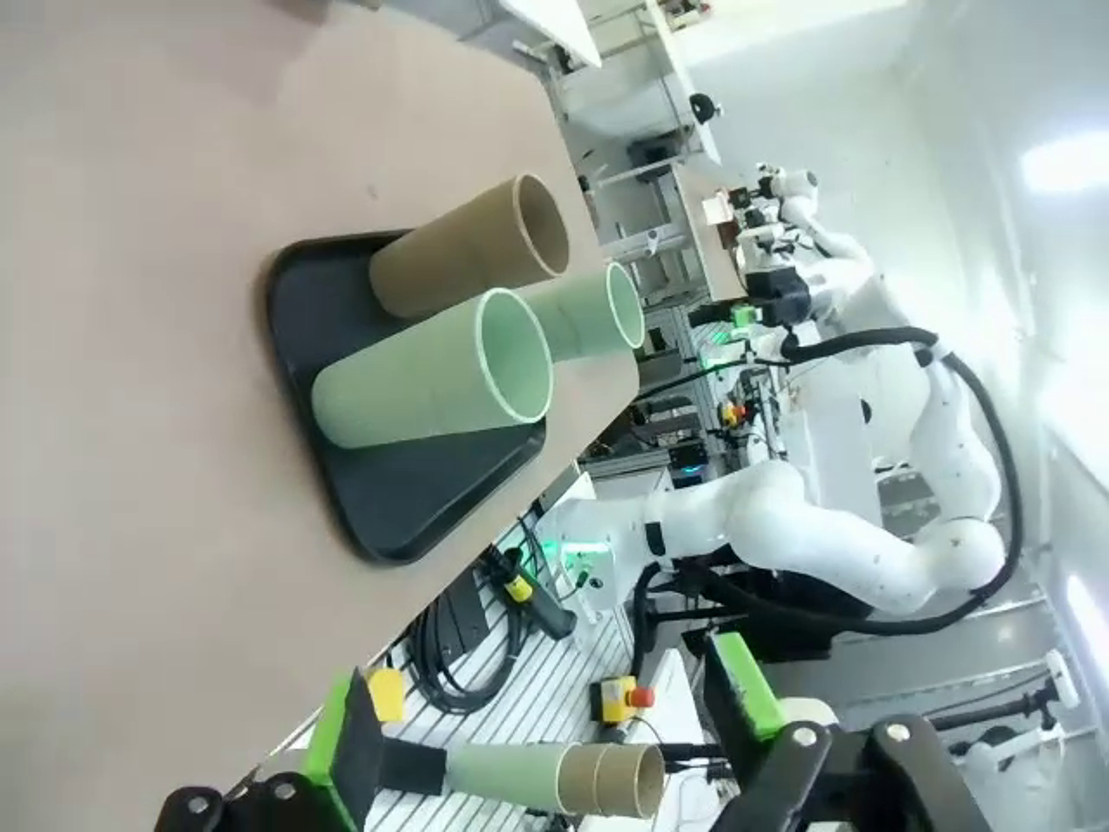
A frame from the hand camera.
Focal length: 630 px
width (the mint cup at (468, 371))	7.2 centimetres
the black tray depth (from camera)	50.0 centimetres
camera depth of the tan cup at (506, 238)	44.0 centimetres
